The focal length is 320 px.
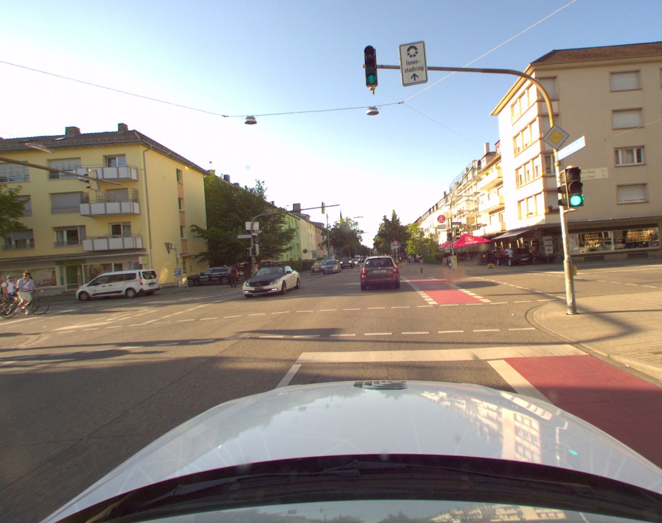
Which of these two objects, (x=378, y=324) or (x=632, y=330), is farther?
(x=378, y=324)

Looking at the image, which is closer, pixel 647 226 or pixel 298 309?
pixel 298 309

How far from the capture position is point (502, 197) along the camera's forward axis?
31295 millimetres

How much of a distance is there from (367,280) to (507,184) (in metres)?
22.7

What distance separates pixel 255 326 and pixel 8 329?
10510mm

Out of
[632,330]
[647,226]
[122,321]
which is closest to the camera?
[632,330]

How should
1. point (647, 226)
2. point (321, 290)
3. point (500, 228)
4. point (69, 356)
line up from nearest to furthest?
point (69, 356)
point (321, 290)
point (647, 226)
point (500, 228)

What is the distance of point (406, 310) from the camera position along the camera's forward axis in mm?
8424

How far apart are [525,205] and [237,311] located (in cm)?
2510

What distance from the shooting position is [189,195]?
116 ft

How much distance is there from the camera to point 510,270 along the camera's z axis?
1938 cm

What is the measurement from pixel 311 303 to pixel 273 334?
14.6 ft

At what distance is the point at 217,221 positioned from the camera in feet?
120

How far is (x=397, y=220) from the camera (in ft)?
138

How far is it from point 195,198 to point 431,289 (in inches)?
1212

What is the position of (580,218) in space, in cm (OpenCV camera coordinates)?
(1833, -311, 2126)

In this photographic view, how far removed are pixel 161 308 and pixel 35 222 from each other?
2390 cm

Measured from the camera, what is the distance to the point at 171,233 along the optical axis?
32.2 meters

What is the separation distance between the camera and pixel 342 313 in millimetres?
8627

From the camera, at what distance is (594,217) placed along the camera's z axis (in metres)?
21.2

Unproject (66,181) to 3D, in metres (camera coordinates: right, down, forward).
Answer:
(-21.19, -6.50, 29.70)

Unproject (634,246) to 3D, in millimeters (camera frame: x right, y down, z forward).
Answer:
(22937, -1123, 21307)
